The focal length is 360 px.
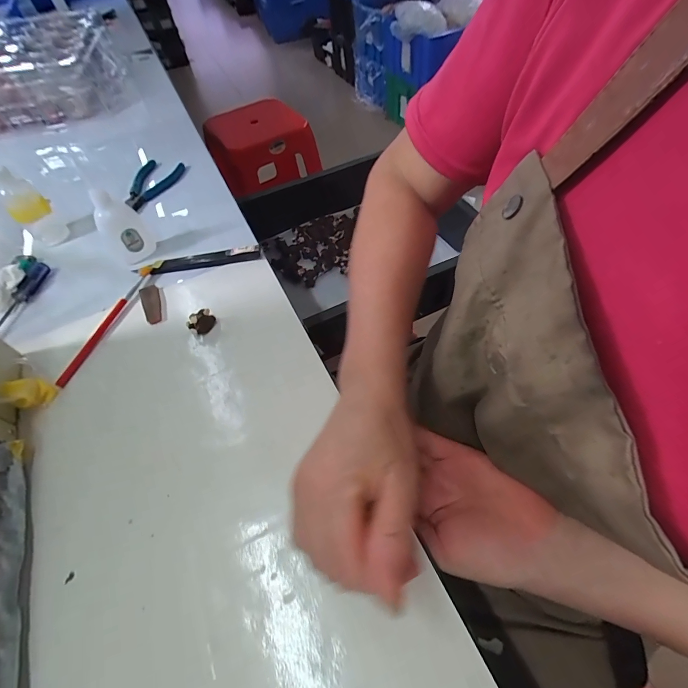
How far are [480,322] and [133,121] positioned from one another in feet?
2.19

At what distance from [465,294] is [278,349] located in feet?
0.59

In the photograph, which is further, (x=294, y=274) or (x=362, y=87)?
(x=362, y=87)

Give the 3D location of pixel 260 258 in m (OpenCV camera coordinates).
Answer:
(-0.091, -0.093, 0.393)

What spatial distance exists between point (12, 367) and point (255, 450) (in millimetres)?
210

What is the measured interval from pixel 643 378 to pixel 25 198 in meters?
0.56

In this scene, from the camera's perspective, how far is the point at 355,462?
0.618 feet

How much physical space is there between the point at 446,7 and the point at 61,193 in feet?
6.22

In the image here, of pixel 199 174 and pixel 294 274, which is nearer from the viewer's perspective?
pixel 199 174

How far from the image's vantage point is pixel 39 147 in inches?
24.28

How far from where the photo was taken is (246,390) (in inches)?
12.20

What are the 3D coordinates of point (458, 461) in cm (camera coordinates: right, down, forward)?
(8.3, 8.5, 26.2)

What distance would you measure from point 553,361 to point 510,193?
0.316ft

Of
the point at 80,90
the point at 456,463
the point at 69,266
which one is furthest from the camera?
the point at 80,90

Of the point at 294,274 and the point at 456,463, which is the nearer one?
the point at 456,463

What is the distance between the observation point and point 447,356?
23.8 centimetres

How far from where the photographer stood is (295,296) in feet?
2.48

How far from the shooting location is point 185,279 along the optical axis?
15.17 inches

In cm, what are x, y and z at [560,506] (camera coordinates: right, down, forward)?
(13.8, 10.3, 23.1)

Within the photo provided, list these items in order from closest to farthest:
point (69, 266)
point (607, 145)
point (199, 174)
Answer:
point (607, 145) → point (69, 266) → point (199, 174)

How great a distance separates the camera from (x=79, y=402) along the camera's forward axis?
308 millimetres

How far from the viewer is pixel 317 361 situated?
1.038 ft

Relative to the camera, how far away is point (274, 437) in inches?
11.96
